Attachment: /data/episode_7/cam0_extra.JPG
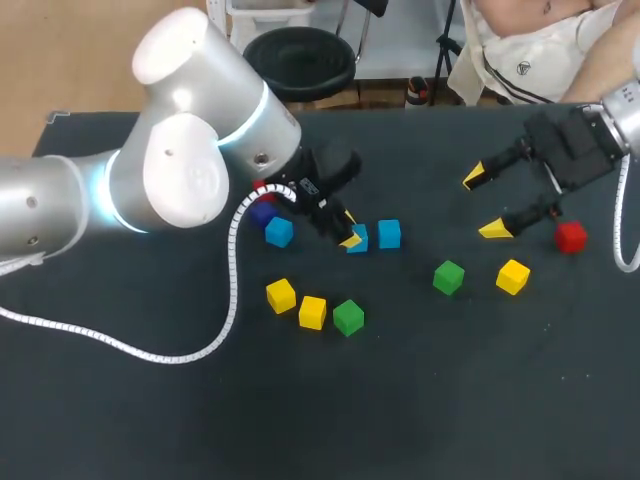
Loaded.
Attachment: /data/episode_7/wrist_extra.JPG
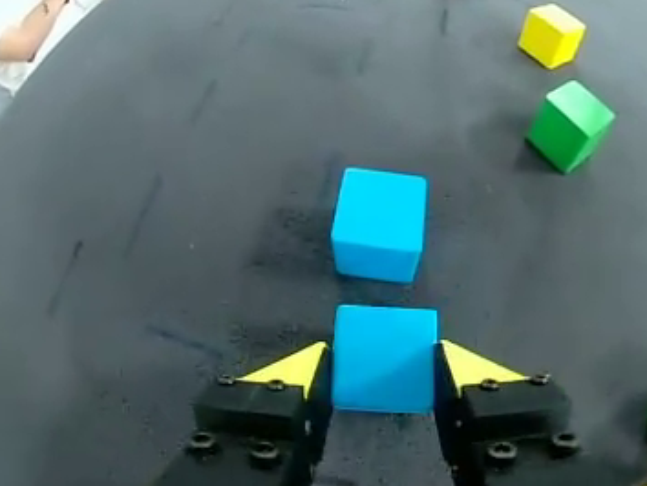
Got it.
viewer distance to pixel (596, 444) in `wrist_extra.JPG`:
11 cm
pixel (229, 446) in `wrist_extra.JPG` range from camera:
7 cm
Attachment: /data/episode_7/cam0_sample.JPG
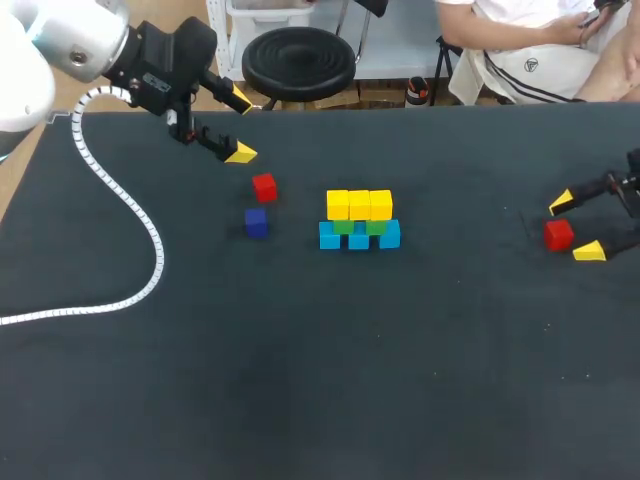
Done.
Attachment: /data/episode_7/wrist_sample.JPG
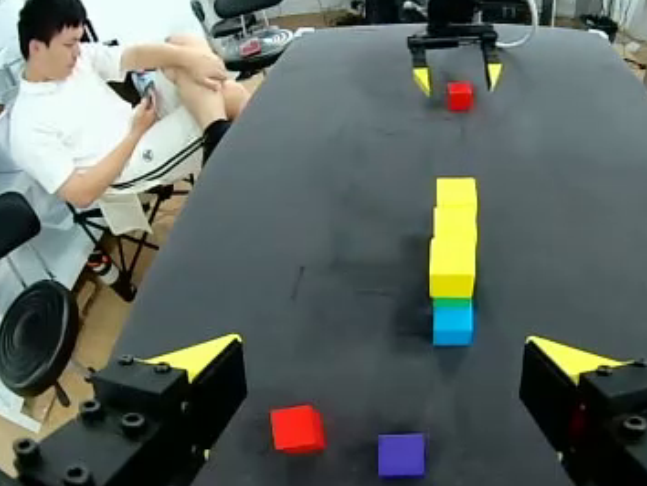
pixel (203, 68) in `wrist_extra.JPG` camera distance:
22 cm
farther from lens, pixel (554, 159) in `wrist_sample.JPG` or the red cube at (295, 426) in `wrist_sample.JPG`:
Pixel (554, 159) in `wrist_sample.JPG`
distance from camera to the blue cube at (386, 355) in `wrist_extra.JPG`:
10 cm
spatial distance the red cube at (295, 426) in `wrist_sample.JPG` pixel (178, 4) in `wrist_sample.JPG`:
277 cm
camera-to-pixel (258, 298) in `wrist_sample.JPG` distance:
37 cm
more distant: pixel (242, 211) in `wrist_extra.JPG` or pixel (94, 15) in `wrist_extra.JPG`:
Pixel (94, 15) in `wrist_extra.JPG`
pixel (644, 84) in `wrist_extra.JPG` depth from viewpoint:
19 cm
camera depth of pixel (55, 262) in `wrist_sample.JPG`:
136 cm
